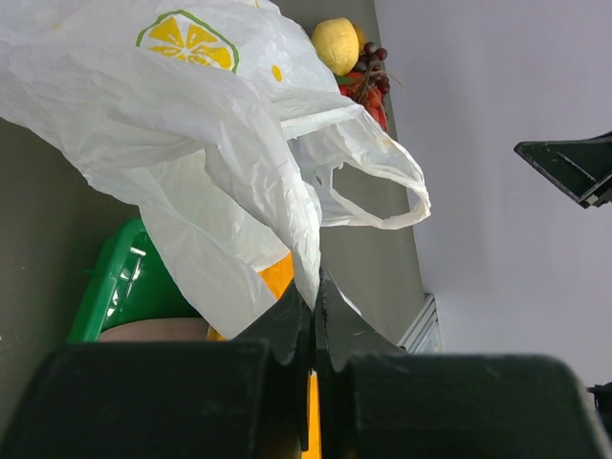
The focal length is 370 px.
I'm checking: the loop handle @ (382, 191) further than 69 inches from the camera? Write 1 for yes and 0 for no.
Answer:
0
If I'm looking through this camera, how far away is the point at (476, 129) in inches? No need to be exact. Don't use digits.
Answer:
Thirty inches.
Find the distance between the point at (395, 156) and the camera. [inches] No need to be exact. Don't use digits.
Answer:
Nine inches.
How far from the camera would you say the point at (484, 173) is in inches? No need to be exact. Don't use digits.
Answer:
Thirty-one inches.
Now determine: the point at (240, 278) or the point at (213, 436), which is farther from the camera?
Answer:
The point at (240, 278).
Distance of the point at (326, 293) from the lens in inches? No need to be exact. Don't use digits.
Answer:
Five inches.
